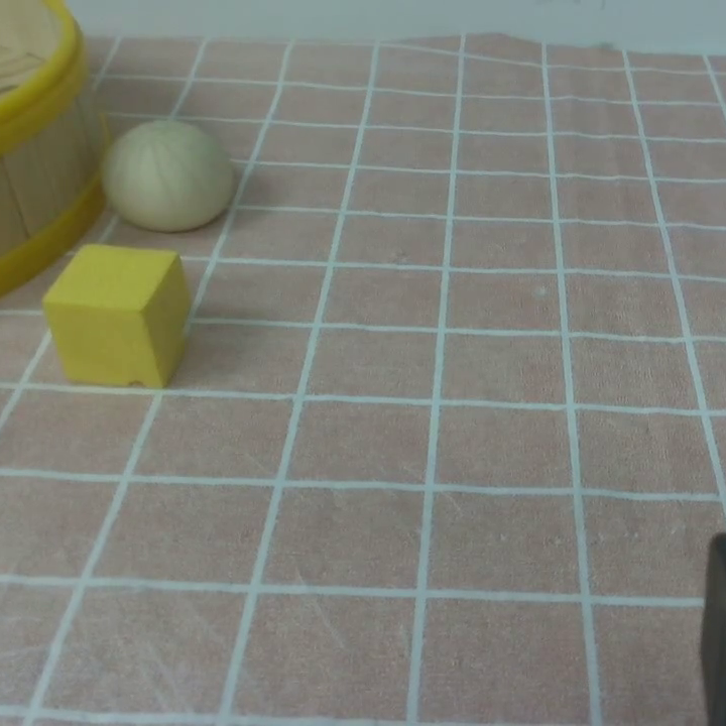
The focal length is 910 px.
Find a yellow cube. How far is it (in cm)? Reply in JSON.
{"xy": [118, 300], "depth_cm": 30.8}
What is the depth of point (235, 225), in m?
0.410
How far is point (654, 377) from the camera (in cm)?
33.9
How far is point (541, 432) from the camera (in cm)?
31.7
